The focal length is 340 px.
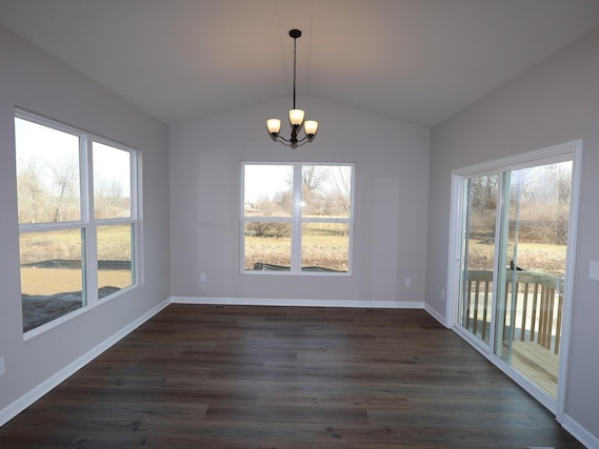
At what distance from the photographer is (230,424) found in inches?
93.3

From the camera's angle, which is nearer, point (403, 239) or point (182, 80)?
point (182, 80)

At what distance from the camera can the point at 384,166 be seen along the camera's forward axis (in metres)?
5.08

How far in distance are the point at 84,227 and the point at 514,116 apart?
407 centimetres

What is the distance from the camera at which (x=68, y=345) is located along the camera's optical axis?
9.79ft

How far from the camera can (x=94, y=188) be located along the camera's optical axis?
340 cm

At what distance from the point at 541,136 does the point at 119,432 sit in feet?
12.3

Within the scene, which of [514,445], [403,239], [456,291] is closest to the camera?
[514,445]

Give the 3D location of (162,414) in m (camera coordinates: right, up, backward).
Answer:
(-0.99, -1.37, -2.46)

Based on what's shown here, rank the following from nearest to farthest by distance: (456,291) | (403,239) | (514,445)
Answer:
(514,445)
(456,291)
(403,239)

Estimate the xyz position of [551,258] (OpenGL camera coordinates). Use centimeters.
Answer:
(196, -26, -270)

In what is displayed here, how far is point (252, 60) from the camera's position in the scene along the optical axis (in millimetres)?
3554

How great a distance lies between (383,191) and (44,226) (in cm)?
410

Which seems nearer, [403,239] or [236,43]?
[236,43]

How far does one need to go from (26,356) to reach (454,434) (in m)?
3.11

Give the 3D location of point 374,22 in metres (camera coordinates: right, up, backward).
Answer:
(0.59, 1.59, -2.70)

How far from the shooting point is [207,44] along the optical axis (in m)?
3.08

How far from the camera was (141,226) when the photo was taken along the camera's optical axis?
14.1ft

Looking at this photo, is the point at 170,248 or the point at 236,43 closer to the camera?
the point at 236,43

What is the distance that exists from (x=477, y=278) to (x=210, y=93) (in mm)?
3834

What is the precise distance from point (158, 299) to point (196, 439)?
2953mm

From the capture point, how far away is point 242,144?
5.07 m

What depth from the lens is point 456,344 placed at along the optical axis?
3.85m
